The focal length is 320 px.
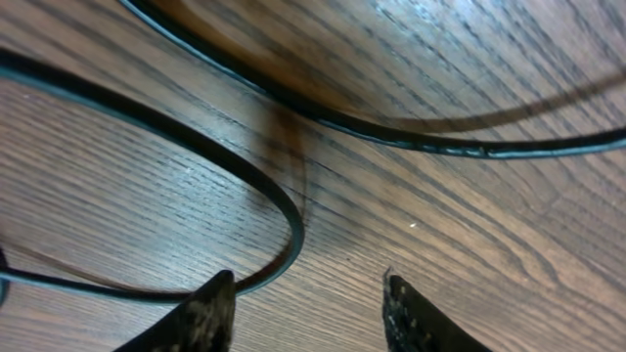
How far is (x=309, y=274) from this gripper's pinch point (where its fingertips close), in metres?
0.035

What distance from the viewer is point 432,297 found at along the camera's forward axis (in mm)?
138

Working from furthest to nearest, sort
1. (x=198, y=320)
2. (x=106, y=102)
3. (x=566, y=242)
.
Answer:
(x=566, y=242), (x=106, y=102), (x=198, y=320)

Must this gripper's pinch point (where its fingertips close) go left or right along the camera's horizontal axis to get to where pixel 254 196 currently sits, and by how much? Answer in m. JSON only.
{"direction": "left", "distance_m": 0.019}

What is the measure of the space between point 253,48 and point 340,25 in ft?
0.071

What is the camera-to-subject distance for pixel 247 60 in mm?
79

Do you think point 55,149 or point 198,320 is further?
point 55,149

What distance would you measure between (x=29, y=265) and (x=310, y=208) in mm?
123

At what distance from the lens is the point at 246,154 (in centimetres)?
9.6

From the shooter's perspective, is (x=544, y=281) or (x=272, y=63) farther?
(x=544, y=281)

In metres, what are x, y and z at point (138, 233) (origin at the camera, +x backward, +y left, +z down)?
(-0.118, 0.065, 0.021)

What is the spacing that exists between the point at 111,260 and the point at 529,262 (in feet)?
0.545

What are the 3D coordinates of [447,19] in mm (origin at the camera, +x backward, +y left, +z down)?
(-72, -31, -36)

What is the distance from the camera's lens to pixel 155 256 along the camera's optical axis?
0.125 meters

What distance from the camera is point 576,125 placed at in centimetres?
8.8

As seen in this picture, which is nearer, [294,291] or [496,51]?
[496,51]

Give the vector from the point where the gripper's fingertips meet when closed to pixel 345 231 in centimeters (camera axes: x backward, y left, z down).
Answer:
(-1.9, -1.2, -1.4)

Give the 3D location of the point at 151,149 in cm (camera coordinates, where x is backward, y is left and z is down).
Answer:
(-9.6, 4.9, -0.8)

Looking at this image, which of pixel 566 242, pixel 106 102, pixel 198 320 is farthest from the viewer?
pixel 566 242

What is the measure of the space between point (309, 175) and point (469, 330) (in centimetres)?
12.0

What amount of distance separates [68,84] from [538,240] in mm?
158

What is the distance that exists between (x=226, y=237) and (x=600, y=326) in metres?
0.177

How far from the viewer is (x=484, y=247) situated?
11.8cm

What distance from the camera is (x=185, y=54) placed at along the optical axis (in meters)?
0.079

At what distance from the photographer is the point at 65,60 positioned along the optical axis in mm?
80

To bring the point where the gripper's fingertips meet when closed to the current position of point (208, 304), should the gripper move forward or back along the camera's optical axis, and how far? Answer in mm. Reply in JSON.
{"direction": "back", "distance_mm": 24}

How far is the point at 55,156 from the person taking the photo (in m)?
0.098
